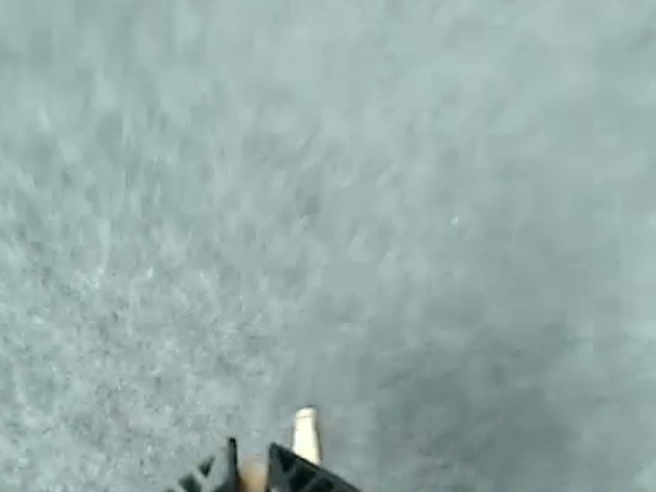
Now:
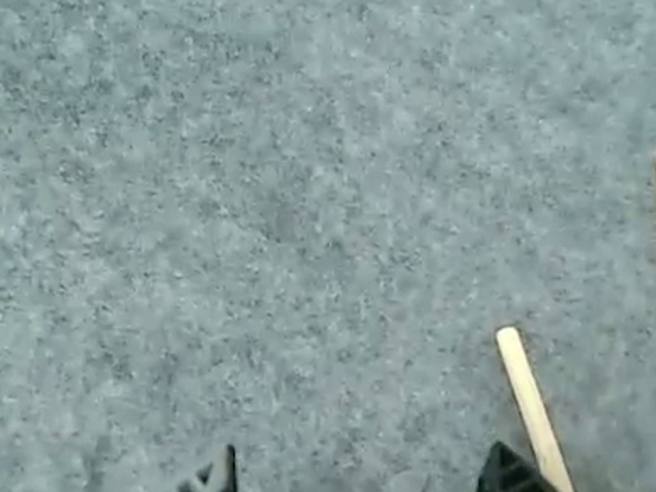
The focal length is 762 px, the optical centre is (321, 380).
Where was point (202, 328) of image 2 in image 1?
out of view
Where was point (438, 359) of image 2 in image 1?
out of view
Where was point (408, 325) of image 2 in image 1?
out of view
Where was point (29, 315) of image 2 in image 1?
out of view
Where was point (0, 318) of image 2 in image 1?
out of view
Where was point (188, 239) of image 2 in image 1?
out of view
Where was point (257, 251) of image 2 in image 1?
out of view
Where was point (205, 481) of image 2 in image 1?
on the gripper
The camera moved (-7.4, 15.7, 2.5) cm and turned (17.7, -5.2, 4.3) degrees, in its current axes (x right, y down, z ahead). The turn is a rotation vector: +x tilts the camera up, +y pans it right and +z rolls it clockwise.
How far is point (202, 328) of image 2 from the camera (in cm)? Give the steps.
Match in image 1: out of view, so can't triangulate
Depth by eye ≈ 18.9 cm
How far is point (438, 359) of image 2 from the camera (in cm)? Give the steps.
Match in image 1: out of view, so can't triangulate
Depth by eye ≈ 19.6 cm
